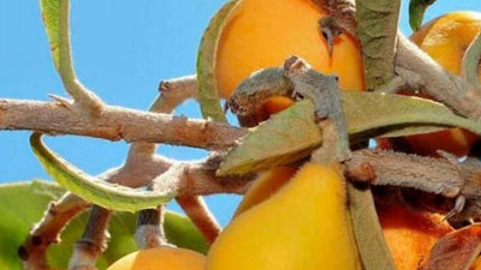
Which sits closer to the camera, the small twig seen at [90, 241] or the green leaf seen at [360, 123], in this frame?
The green leaf.
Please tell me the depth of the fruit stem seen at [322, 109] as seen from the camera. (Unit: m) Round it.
0.38 m.
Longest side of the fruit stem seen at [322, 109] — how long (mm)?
25 mm.
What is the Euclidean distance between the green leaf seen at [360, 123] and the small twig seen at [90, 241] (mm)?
121 mm.
